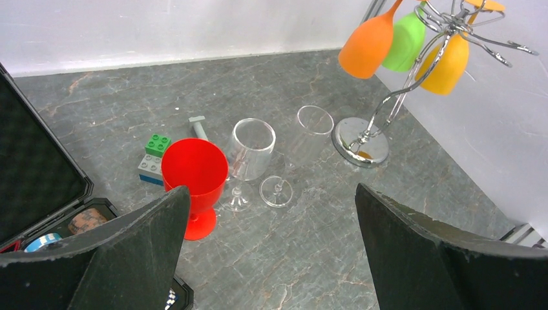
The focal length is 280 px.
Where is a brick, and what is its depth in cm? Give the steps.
Location: (153, 158)
Opposite edges: (149, 176), (155, 156)
Size in the image = √((155 − 149)² + (176 − 156)²) = 21 px
Physical size ≈ 3.5 cm
Distance from the camera = focal length × physical size ÷ size in the image = 280 × 3.5 ÷ 21 = 46.7 cm
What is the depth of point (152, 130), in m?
0.55
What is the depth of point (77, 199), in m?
0.39
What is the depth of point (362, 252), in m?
0.52
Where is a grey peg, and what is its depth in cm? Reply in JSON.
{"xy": [198, 127], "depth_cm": 55.6}
